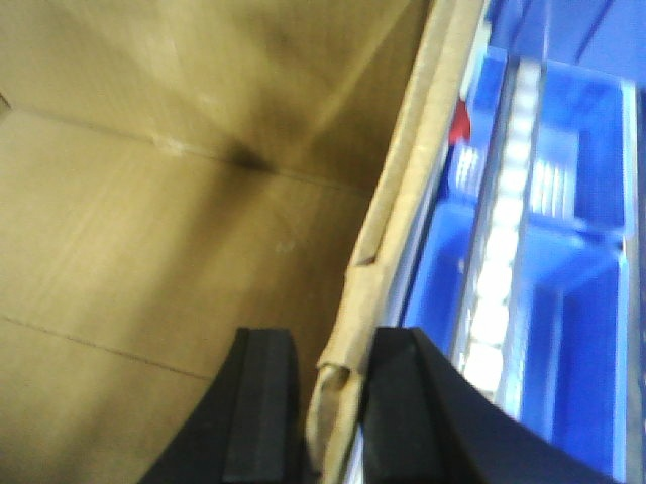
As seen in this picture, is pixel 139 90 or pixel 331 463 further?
pixel 139 90

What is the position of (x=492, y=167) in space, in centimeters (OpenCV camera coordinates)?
(16.5, -5.6, 48.7)

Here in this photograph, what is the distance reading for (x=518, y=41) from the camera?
0.55 metres

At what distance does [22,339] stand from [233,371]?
26.0cm

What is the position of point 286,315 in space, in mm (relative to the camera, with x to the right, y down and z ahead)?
(-23, 56, 309)

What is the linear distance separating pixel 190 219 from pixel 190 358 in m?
0.10

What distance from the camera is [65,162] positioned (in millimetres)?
361

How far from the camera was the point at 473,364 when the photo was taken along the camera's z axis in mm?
363

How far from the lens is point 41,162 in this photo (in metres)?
0.36

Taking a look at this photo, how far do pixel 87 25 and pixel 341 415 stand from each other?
27.9 cm

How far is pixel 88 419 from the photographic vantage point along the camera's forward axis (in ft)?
0.91

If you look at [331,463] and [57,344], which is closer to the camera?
[331,463]

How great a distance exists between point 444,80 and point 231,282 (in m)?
0.22

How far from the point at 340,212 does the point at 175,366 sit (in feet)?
0.48

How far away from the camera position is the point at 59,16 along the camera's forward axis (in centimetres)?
28.6

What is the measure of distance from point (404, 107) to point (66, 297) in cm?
26.5

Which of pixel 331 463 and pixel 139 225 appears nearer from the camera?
pixel 331 463

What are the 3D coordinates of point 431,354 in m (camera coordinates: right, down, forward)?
(0.022, 0.026, 0.102)

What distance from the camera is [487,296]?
0.40 metres

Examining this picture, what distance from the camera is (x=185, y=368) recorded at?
29.2cm

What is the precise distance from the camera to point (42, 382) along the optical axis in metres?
0.29
